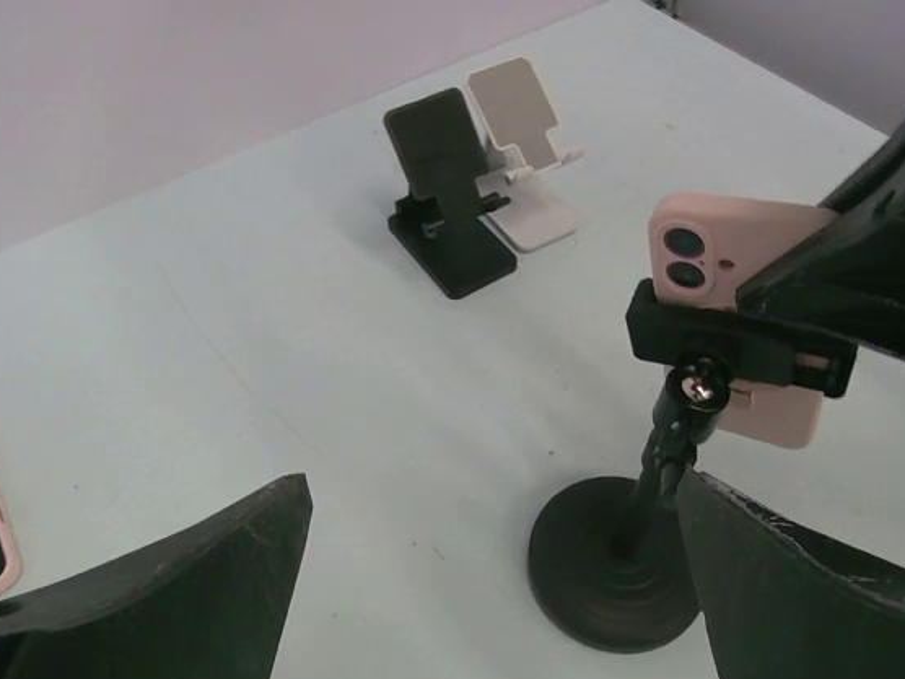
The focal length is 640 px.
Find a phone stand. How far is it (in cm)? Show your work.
Location: (433, 134)
Edges: (403, 107), (479, 288)
Size in pixels = √((479 - 403)² + (288 - 107)²) = 196 px
Physical size ≈ 14.9 cm
Depth = focal length × physical size / size in pixels = 640 × 14.9 / 196 = 48.7 cm
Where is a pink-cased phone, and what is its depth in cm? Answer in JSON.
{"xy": [712, 243], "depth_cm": 23.8}
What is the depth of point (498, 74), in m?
0.509
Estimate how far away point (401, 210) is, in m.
0.558
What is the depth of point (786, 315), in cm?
23.8
